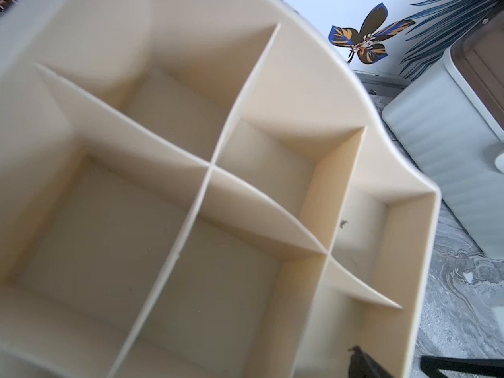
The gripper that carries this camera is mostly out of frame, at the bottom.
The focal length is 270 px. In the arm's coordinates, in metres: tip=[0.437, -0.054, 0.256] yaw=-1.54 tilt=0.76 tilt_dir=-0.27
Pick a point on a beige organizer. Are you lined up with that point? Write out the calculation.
Beige organizer: pixel (414, 261)
Where the gripper would land if lowered vertically: (183, 313)
Gap right in the image ≈ 0.091 m
Gap up in the image ≈ 0.038 m
Image right, in the arm's axes = (cos(yaw), sin(yaw)) = (cos(-1.54), sin(-1.54)) = (0.031, -1.000)
Image up, in the arm's axes = (-sin(yaw), cos(yaw)) = (1.000, 0.031)
Move = gap right × image right + gap up × image up = 0.091 × (0.031, -1.000) + 0.038 × (1.000, 0.031) = (0.041, -0.090) m
Goal = tip + move = (0.437, -0.054) + (0.041, -0.090) = (0.478, -0.144) m
Distance to move = √(0.041² + (-0.090)²) = 0.099 m
Lined up (within 0.02 m)? 0.099 ≥ 0.02, so no
